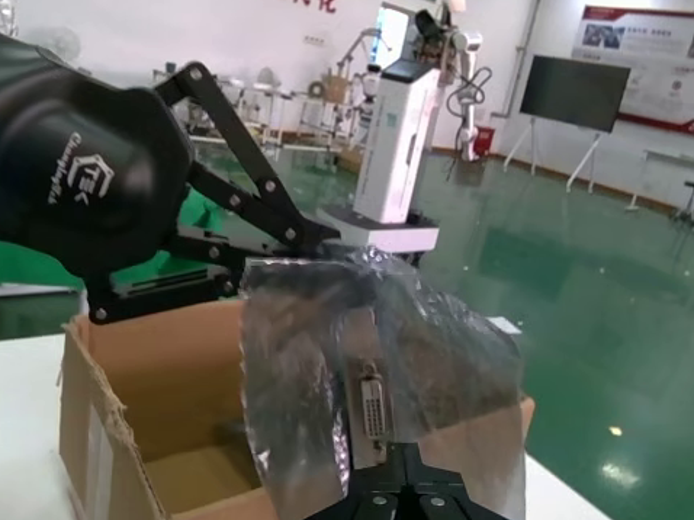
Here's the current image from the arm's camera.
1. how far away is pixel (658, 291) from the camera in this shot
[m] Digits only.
3.934
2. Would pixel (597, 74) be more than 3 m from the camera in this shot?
yep
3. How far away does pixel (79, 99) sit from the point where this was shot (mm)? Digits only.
211
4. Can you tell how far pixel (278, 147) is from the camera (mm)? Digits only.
6254
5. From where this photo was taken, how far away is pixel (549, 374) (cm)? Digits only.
250.0
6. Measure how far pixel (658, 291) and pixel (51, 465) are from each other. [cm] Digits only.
420.8
